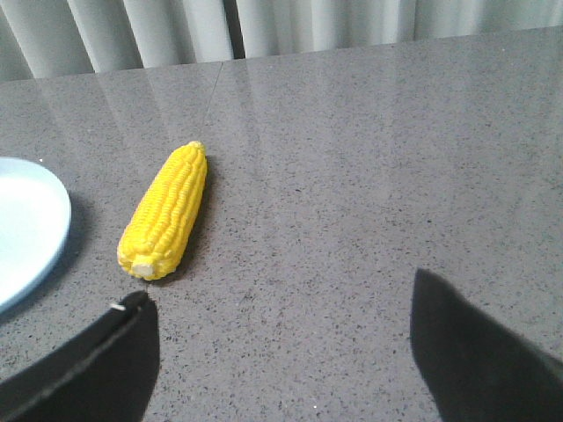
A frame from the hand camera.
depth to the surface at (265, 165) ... 0.47 m
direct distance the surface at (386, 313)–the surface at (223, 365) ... 0.12 m
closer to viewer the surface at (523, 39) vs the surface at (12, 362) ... The surface at (12, 362)
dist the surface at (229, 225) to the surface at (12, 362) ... 0.19 m
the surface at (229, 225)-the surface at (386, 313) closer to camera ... The surface at (386, 313)
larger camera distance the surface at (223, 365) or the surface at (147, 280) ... The surface at (147, 280)
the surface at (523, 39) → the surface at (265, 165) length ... 0.46 m
